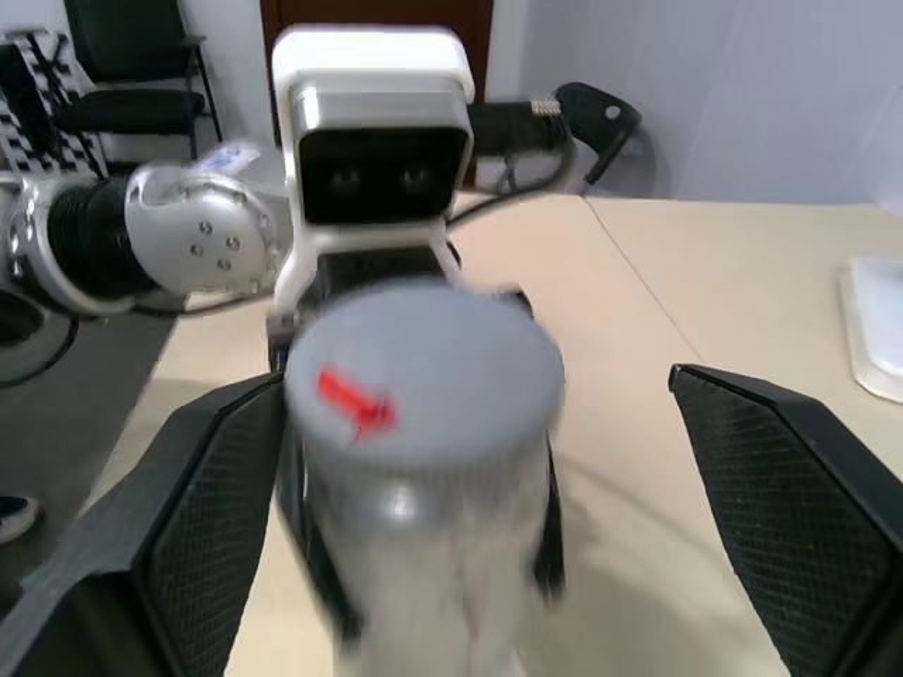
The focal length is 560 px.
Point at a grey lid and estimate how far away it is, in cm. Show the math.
Location: (469, 373)
Edge pixels: (285, 375), (563, 375)
Apparent span = 563 - 285 = 278 px
True span ~ 4.6 cm
Depth = focal length * true span / apparent span = 560 * 4.6 / 278 = 9.3 cm
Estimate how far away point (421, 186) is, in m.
0.149
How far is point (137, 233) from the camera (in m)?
0.235
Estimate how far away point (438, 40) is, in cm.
13.3
